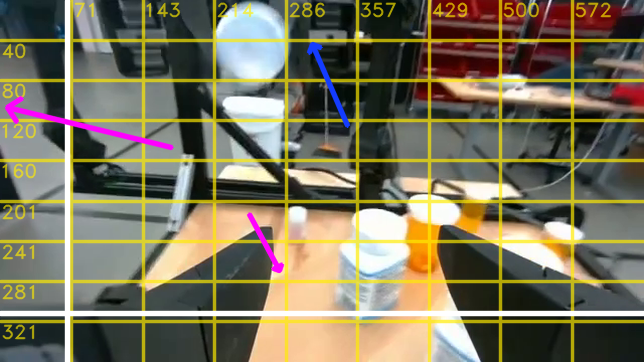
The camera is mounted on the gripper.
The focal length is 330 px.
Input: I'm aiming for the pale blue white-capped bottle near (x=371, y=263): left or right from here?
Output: right
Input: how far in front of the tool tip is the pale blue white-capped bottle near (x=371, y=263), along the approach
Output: 10.3 centimetres
